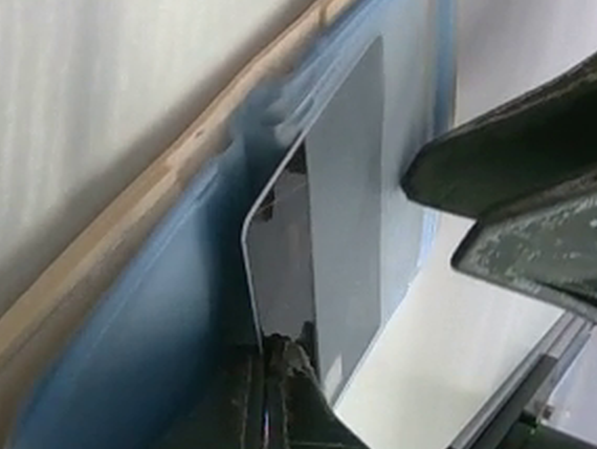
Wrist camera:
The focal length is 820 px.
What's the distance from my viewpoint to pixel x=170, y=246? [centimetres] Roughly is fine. Its depth is about 12cm.
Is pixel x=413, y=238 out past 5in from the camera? Yep.
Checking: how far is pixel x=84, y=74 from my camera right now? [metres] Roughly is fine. 0.10m.
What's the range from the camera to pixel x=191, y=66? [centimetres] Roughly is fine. Roughly 12cm from the viewpoint.
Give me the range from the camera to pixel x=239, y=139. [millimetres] 129mm, roughly.
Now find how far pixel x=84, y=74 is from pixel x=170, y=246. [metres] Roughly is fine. That's roughly 0.03m.
